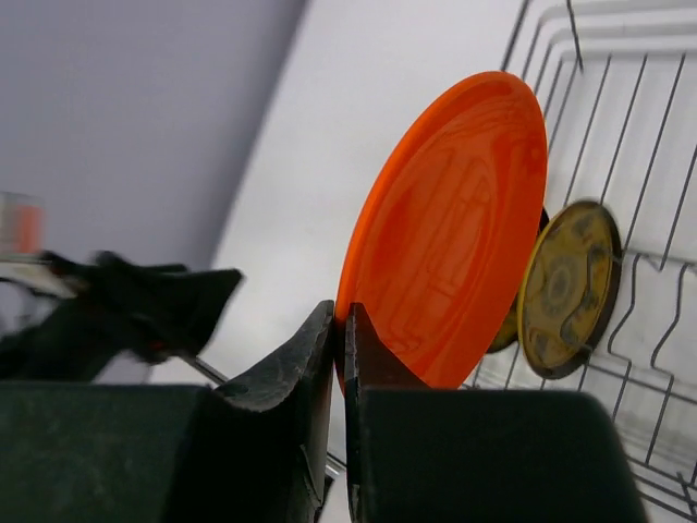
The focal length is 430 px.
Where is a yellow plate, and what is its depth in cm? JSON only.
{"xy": [570, 288], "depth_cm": 36.7}
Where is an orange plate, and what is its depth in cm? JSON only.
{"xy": [441, 244], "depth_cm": 19.3}
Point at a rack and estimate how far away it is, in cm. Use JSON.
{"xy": [608, 65], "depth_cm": 44.7}
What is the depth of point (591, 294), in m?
0.383
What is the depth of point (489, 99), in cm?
16.5
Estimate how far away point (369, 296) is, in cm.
16.5
